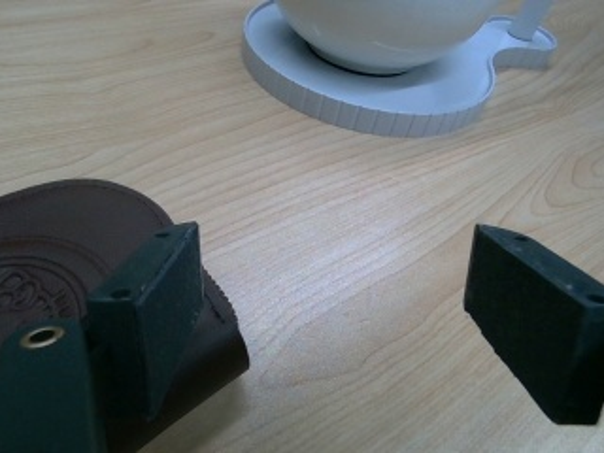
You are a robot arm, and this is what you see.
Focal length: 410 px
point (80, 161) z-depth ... 179 millimetres
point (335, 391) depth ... 131 millimetres
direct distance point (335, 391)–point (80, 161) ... 144 millimetres
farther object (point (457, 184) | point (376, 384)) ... point (457, 184)
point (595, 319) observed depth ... 64 millimetres
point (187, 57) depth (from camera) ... 252 millimetres
